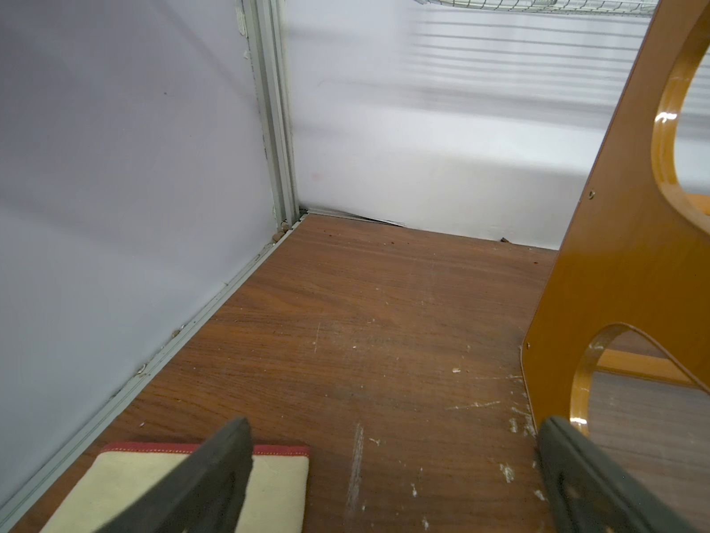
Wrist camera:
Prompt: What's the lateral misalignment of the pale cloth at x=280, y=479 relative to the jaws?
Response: About 0.069 metres left.

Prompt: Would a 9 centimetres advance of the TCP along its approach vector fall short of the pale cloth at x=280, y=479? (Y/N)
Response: N.

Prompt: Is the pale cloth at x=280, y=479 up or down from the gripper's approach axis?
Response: It's down in the gripper's frame.

